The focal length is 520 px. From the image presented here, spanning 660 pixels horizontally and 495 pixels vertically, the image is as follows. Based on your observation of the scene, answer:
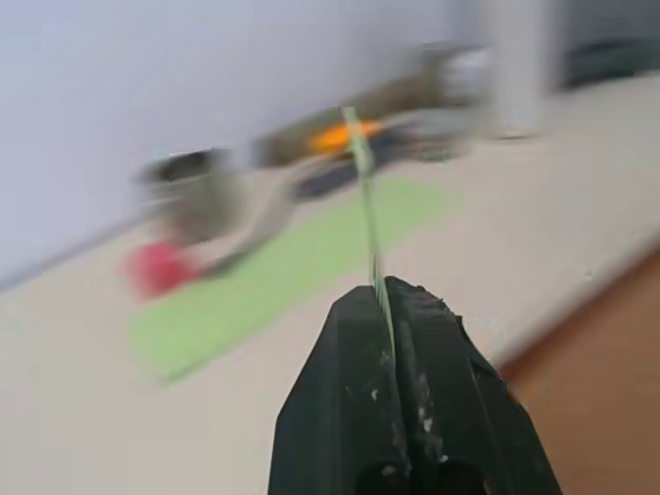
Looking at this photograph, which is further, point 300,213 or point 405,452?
point 300,213

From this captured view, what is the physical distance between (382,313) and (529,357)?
0.258 meters

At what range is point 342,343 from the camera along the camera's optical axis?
74mm

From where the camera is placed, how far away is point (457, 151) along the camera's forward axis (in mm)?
608

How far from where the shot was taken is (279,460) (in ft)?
0.197

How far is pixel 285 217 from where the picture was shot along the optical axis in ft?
1.787

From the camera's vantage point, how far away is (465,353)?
0.070 m

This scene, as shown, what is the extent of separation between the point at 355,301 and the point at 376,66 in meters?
0.777

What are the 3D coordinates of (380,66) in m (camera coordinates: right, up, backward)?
(0.079, 0.280, -0.808)

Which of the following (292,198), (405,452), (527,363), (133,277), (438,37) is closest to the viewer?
(405,452)

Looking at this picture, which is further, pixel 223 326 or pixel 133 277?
pixel 133 277

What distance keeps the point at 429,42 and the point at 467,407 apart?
874mm

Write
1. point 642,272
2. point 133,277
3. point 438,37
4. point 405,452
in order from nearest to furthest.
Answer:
1. point 405,452
2. point 642,272
3. point 133,277
4. point 438,37

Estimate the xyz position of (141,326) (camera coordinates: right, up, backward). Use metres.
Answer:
(-0.157, -0.067, -0.434)

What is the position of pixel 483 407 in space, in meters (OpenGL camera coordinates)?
(0.019, -0.020, -0.063)

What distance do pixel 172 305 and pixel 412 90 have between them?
1.825ft

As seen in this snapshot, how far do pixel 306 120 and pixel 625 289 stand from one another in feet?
1.698

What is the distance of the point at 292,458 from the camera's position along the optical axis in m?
0.059

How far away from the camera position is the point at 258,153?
72.5 cm

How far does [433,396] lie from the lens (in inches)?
2.46

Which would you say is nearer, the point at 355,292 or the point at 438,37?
the point at 355,292

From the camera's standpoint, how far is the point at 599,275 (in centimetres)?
37.0

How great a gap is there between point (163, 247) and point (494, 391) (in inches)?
19.43
